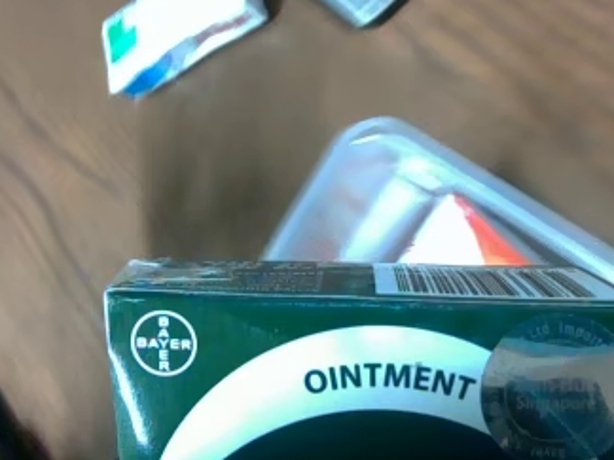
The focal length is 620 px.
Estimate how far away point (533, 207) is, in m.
0.287
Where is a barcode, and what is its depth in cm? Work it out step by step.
Location: (448, 284)
Endpoints: (375, 279), (584, 284)
Span in pixels = √((584 − 375)² + (284 − 279)²) = 209 px
Actual span ≈ 2.7 cm
Depth = focal length × actual span / span in pixels = 620 × 2.7 / 209 = 8.0 cm
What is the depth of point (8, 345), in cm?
49.0
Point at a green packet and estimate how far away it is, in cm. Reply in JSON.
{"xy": [376, 409], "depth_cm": 7.3}
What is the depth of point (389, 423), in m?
0.073
